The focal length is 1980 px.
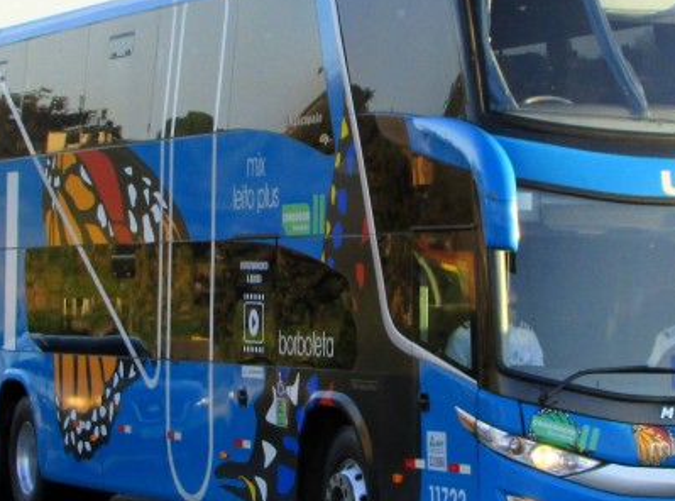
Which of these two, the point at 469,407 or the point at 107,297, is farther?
the point at 107,297

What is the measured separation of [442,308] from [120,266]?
5073 mm

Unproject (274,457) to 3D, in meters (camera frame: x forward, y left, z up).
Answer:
(13.31, 0.42, -1.39)

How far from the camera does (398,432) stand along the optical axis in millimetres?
11813

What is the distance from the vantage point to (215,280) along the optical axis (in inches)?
565

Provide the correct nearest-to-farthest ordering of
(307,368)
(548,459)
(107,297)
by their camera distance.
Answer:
(548,459), (307,368), (107,297)

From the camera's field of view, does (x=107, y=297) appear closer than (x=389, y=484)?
No

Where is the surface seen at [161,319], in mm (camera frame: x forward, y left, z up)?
(15150, 1337, -521)

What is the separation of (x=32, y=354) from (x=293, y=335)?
4.83 metres

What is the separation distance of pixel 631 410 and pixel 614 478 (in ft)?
1.25

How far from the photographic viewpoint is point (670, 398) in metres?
10.7

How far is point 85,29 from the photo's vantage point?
55.3 feet

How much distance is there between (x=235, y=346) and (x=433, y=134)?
3215 mm

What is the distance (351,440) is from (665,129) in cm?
284

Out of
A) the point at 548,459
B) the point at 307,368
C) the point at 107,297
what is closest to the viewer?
the point at 548,459

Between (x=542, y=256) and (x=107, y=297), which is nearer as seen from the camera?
(x=542, y=256)

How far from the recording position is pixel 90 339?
53.8 feet

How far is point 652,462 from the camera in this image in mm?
10626

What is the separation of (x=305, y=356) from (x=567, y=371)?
106 inches

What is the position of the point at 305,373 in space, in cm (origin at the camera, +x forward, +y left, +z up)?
(1302, 21, -80)

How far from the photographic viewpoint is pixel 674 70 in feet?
37.6

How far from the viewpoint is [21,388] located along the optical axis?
58.4ft

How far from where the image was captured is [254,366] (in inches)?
540
